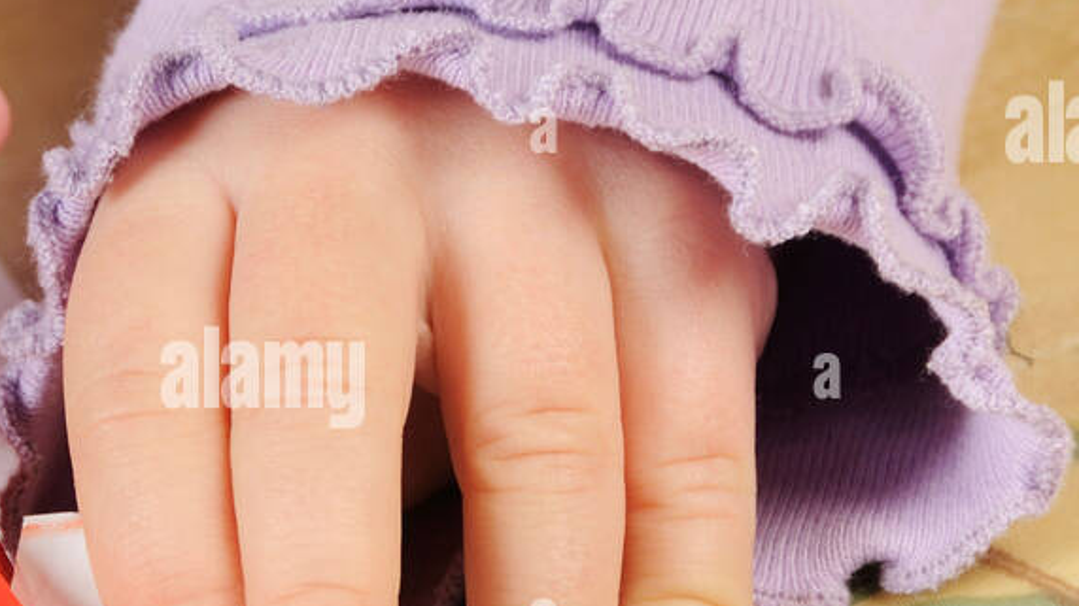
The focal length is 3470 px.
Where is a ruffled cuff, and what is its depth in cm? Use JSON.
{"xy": [783, 195], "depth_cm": 28.7}
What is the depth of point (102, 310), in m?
0.30
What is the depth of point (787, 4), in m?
0.30
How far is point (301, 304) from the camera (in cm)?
29.2
